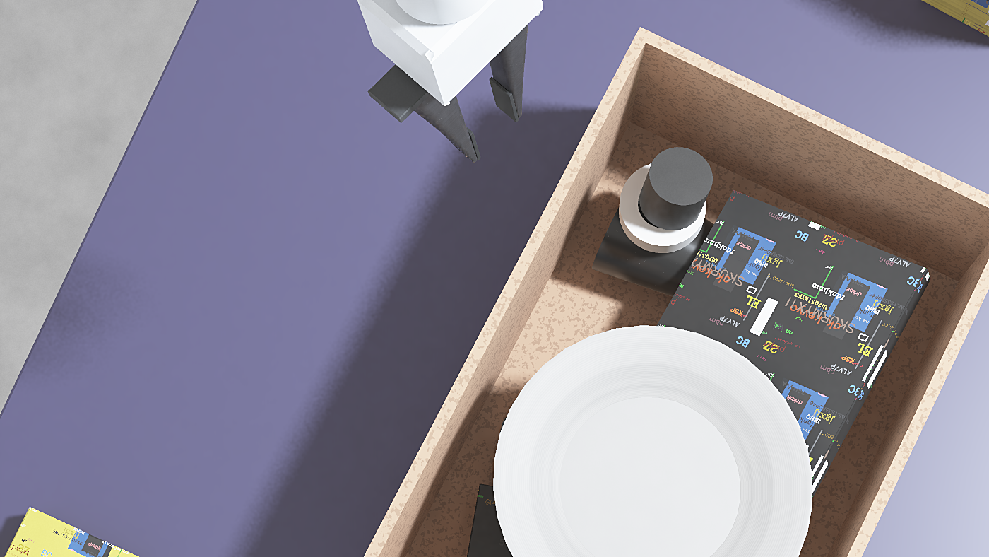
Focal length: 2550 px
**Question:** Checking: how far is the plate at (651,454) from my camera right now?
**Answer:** about 1.55 metres

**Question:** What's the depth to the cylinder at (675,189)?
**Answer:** about 1.58 metres

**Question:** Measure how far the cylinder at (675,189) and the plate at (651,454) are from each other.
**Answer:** about 0.17 metres

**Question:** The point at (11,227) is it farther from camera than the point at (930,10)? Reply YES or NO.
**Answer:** YES

